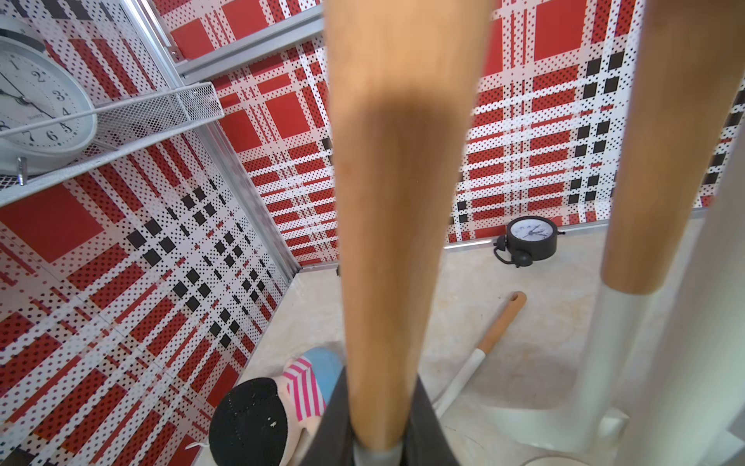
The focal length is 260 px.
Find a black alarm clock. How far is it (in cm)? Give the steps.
Pixel: (529, 241)
Endpoints: (512, 264), (546, 218)
Span in the image = √((546 − 512)² + (264 − 218)²) = 57 px
True span ≈ 11.3 cm
Distance = focal length × true span ÷ span in the image = 260 × 11.3 ÷ 57 = 51.5 cm
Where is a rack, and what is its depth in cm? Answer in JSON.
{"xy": [148, 119], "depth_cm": 36.6}
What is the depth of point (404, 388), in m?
0.061
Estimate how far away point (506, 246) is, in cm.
53.1
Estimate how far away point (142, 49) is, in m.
0.446
